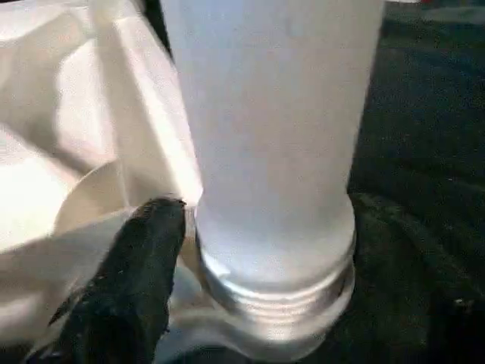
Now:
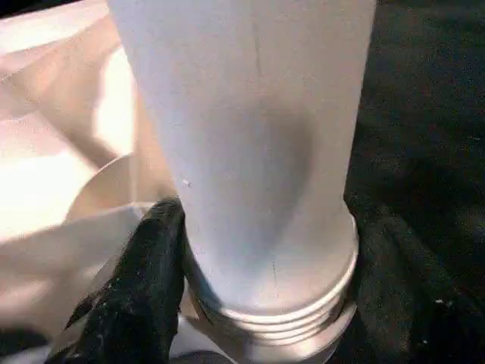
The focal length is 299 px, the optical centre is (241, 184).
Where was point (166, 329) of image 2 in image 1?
on the gripper
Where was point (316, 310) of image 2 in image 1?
moved
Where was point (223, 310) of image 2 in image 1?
moved
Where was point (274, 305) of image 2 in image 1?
moved
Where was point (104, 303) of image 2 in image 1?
on the gripper
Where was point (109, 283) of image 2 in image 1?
on the gripper
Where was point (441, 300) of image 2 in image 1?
on the gripper
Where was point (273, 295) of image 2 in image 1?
moved
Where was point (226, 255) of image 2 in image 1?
moved
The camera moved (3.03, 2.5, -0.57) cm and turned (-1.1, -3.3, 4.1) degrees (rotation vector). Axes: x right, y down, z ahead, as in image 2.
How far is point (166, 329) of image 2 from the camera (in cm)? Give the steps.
Same point in image 1: it moves with the camera, so can't triangulate
Depth ≈ 7.2 cm
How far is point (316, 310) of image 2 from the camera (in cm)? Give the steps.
Same point in image 1: it moved, so can't triangulate
Depth ≈ 7.7 cm
